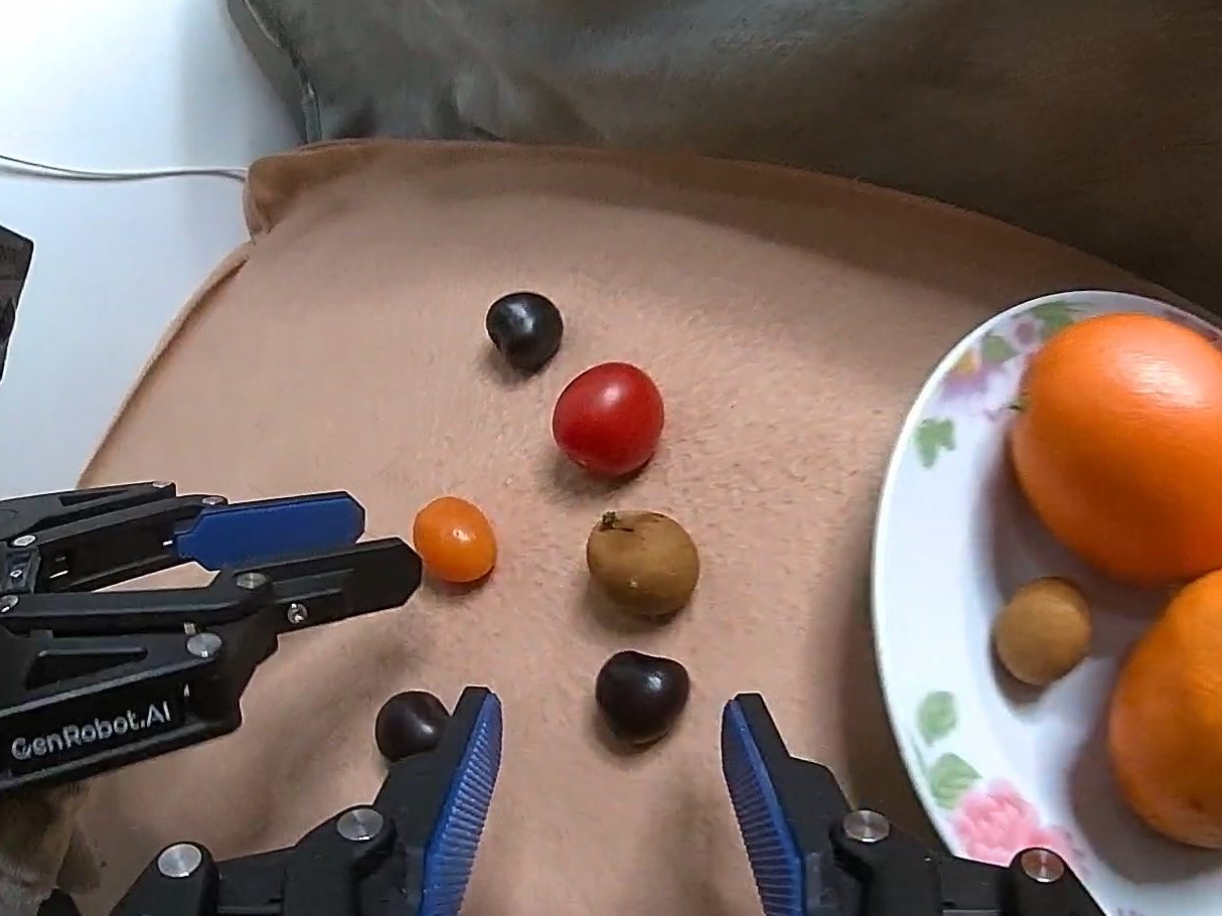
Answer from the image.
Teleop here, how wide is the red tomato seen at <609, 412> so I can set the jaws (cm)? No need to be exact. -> about 3 centimetres
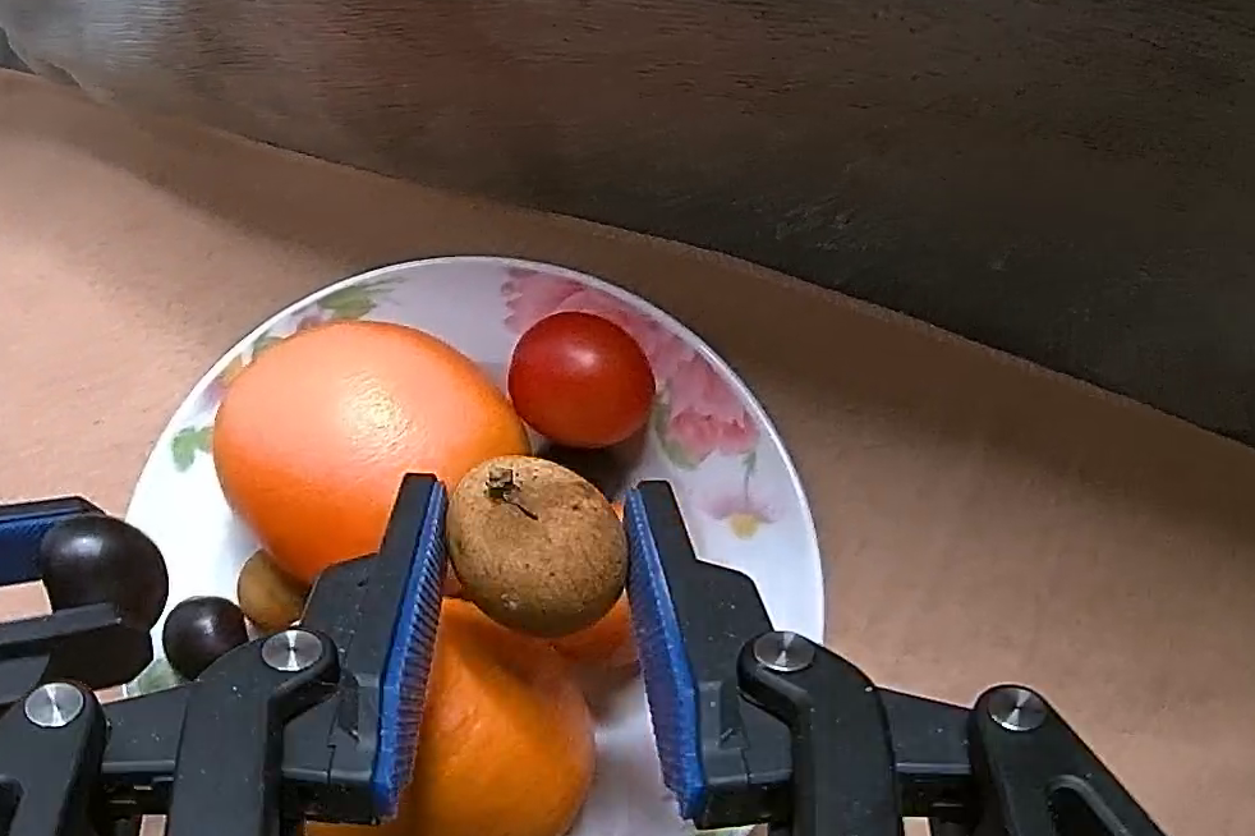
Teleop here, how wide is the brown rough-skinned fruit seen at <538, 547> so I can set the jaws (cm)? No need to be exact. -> about 3 centimetres
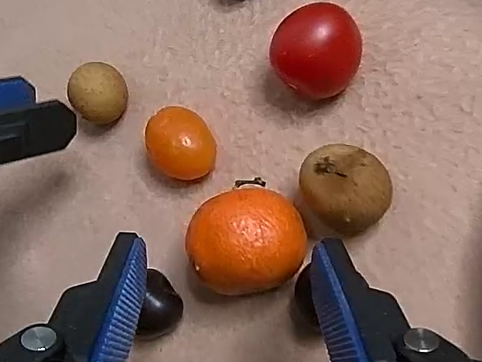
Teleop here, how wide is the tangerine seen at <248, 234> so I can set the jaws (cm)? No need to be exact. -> about 4 centimetres
